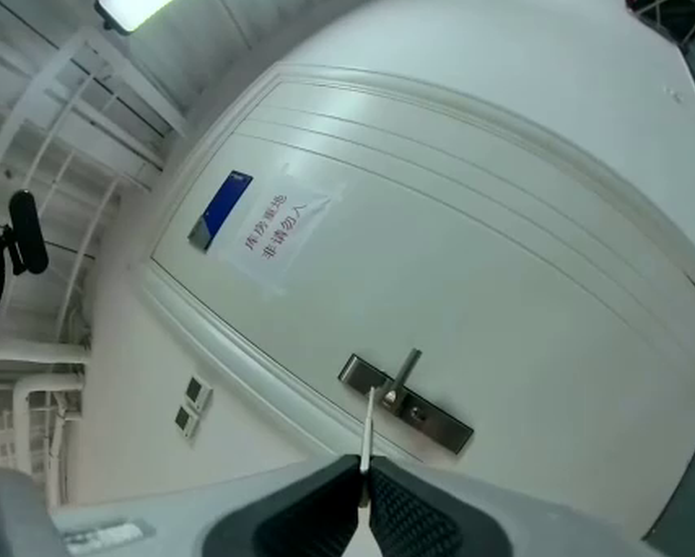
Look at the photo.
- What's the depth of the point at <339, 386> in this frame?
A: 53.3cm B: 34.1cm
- A
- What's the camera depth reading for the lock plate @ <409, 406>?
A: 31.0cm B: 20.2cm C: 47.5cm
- C
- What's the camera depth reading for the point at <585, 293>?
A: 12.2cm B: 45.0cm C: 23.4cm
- B
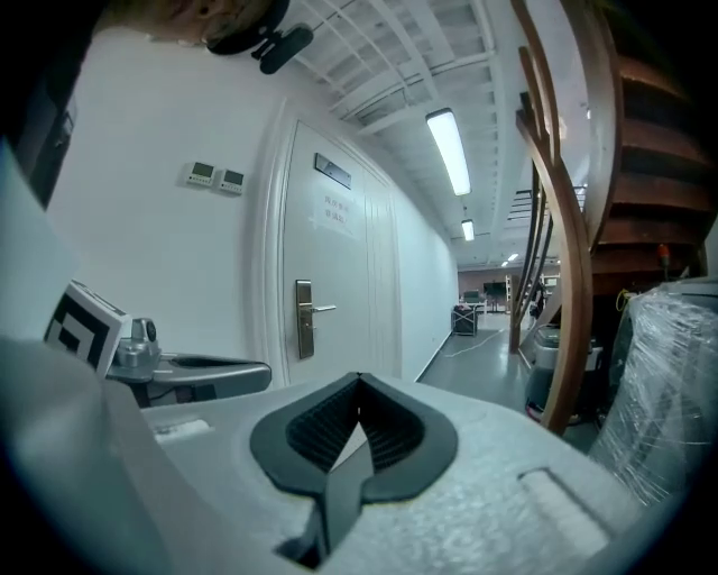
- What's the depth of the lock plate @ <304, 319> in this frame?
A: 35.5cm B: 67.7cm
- B
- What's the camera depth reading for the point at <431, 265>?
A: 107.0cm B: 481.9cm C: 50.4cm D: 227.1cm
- D
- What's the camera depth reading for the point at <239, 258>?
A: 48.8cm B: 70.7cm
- A
